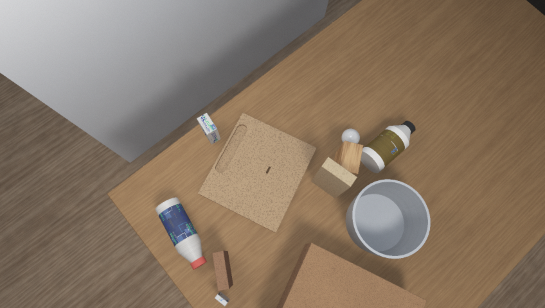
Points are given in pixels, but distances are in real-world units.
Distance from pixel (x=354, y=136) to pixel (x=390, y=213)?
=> 18 cm
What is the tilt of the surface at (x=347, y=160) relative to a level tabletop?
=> 0 degrees
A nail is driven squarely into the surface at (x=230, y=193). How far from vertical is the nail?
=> 0 degrees
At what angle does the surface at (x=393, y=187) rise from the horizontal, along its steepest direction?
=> 86 degrees
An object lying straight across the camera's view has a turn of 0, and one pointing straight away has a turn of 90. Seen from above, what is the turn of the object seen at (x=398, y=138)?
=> 40 degrees
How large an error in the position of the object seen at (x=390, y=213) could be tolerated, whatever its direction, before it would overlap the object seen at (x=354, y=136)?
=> 10 cm
